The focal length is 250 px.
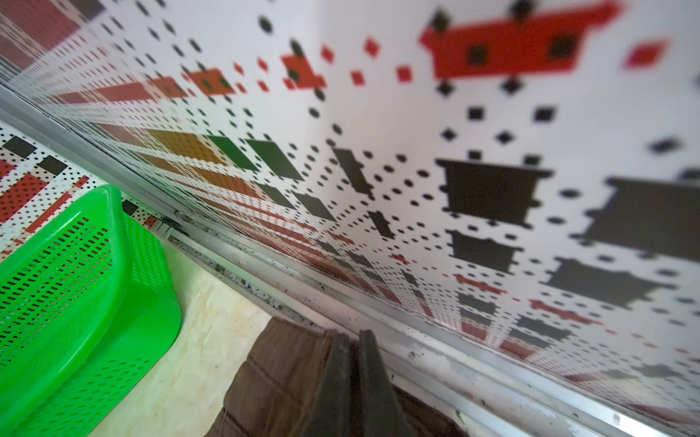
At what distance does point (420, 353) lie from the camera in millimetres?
229

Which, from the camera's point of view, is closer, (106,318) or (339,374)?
(339,374)

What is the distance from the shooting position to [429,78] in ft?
0.148

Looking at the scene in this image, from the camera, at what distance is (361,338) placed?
89mm

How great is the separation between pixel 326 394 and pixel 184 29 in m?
0.098

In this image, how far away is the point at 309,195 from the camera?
0.390 feet

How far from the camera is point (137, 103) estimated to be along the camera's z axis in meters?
0.125

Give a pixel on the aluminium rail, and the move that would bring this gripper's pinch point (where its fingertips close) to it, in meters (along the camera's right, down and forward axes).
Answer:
(436,341), offset (0.081, 0.060, 0.137)

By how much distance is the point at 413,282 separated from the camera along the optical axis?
16.3 centimetres

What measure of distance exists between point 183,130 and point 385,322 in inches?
8.99

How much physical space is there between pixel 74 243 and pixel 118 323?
230 mm

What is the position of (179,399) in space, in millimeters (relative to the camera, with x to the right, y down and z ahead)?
(-168, 169, 240)

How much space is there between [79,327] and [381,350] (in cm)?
43.2

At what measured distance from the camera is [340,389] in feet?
0.219

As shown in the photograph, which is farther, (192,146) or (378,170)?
(192,146)

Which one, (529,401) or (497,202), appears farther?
(529,401)

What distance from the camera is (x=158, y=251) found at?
339 mm

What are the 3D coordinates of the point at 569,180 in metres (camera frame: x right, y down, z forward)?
(0.044, -0.007, 0.049)
